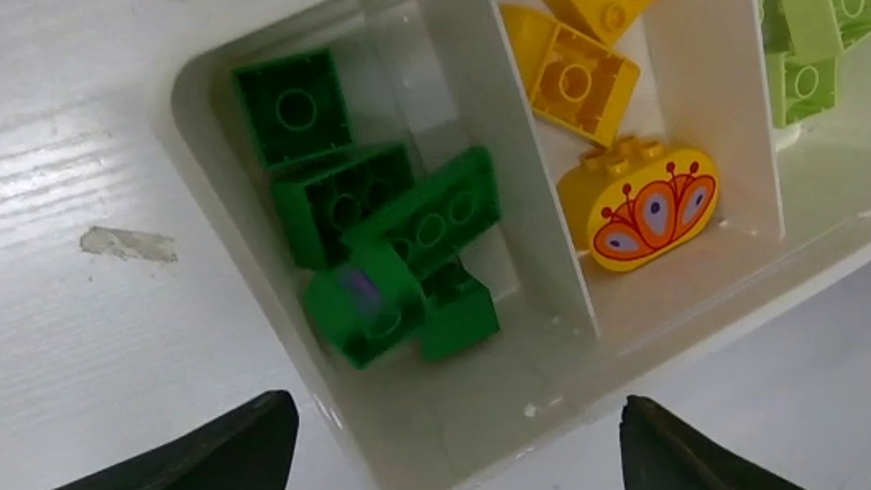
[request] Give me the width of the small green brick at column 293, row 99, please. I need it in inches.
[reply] 1.2 in
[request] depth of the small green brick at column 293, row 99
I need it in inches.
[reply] 8.2 in
